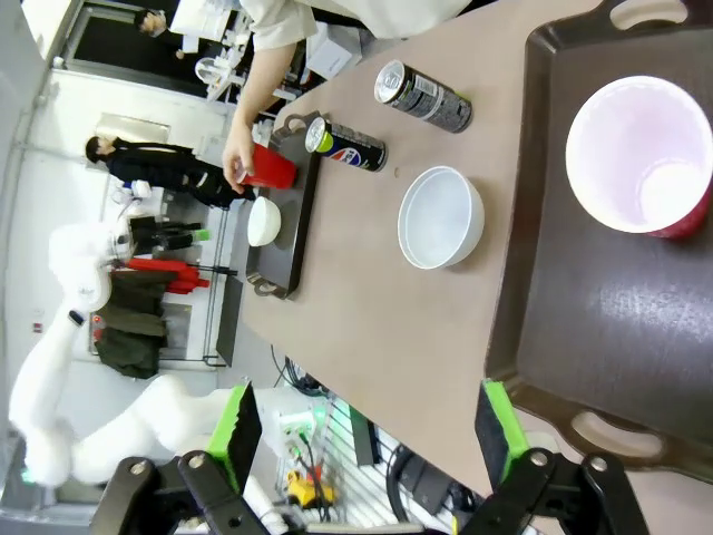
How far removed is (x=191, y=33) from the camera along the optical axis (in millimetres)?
2385

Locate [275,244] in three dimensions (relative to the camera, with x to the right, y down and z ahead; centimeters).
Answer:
(-19.1, -7.0, 87.9)

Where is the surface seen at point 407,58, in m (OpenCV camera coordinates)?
(0.071, -0.341, 0.569)

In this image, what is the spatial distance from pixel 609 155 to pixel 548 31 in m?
0.198

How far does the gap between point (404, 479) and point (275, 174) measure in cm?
63.2

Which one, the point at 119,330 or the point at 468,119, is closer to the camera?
the point at 468,119

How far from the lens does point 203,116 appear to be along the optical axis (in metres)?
3.445

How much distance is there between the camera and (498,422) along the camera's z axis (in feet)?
0.352

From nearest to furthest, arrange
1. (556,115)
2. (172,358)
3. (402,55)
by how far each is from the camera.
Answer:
(556,115) → (402,55) → (172,358)

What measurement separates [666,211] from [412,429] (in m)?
0.374

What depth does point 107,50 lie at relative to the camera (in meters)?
2.904

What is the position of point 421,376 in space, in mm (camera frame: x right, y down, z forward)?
(72, 121, 477)

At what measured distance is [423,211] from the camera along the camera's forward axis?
474mm

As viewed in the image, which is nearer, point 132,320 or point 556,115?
point 556,115

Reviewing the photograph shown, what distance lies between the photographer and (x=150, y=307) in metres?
3.102

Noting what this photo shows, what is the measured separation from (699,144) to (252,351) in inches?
131.78

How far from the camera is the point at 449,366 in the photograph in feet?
1.448

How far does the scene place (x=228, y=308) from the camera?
3654mm

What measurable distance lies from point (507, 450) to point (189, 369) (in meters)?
3.951

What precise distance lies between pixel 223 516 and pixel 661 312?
1.049 feet

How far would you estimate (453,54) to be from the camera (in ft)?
1.588

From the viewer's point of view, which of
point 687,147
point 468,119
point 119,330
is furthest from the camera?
point 119,330

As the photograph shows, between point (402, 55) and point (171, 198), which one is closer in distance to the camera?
point (402, 55)
